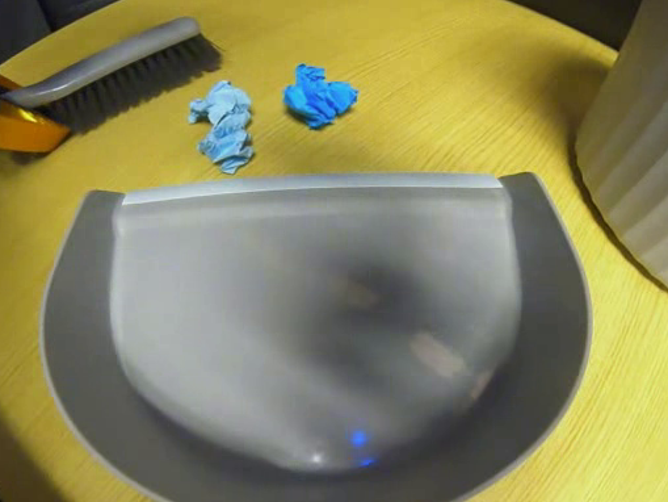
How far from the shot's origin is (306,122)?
0.271 metres

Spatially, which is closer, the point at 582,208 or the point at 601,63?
the point at 582,208

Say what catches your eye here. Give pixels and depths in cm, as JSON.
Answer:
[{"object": "broom", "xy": [116, 72], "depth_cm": 26.9}, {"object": "wads", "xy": [225, 121], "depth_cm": 25.4}, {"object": "dustpan", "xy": [319, 329], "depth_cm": 16.6}]

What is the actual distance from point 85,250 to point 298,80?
184 mm

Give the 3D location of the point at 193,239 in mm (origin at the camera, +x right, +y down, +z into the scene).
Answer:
(-62, -7, 179)

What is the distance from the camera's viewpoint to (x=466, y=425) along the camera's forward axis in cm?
14.1

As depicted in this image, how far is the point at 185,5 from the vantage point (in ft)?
1.311

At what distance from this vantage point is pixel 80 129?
275mm

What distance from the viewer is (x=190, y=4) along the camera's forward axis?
400mm

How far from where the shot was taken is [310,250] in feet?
0.588

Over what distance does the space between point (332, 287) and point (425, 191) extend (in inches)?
2.53

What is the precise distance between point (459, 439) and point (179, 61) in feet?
1.142

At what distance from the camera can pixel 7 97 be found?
0.219m

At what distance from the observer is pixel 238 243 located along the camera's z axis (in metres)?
0.179

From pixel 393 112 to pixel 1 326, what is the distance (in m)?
0.301

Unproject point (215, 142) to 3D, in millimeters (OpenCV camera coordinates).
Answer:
(-71, -78, 247)

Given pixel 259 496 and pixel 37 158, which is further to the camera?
pixel 37 158

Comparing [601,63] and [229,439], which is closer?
[229,439]
